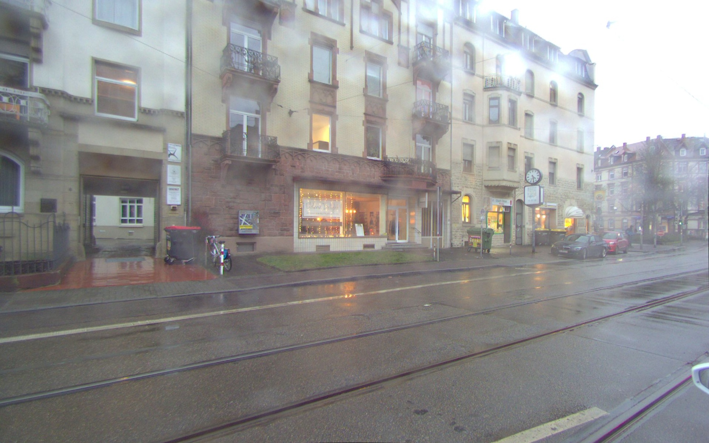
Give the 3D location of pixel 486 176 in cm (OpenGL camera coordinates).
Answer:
(937, 331, -2646)

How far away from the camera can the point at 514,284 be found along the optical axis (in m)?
9.64

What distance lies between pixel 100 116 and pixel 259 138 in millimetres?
5922

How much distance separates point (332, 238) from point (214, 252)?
8.26 meters

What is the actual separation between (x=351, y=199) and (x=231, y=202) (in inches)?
452

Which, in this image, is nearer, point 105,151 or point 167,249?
point 167,249

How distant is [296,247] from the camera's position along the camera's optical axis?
18269mm

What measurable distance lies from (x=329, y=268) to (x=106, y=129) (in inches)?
390

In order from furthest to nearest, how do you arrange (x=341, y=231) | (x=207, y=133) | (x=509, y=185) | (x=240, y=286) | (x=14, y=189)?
(x=509, y=185)
(x=341, y=231)
(x=207, y=133)
(x=14, y=189)
(x=240, y=286)

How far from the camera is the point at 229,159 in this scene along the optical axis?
1636 cm

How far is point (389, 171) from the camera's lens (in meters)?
21.7

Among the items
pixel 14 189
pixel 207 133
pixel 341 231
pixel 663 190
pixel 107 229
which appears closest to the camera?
pixel 14 189

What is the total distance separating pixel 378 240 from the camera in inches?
838

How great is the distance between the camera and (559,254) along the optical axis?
70.6 ft

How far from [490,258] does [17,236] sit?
748 inches

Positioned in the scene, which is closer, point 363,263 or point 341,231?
point 363,263

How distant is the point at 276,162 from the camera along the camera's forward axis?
58.0 feet

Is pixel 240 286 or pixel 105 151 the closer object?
pixel 240 286

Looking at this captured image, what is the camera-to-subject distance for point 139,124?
14.1 meters

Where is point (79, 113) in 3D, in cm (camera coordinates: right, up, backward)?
(-994, 382, -1301)

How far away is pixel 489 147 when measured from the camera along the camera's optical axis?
2660 cm

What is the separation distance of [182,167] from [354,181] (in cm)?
827

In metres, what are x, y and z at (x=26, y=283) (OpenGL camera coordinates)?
(-7.43, -1.29, -8.17)
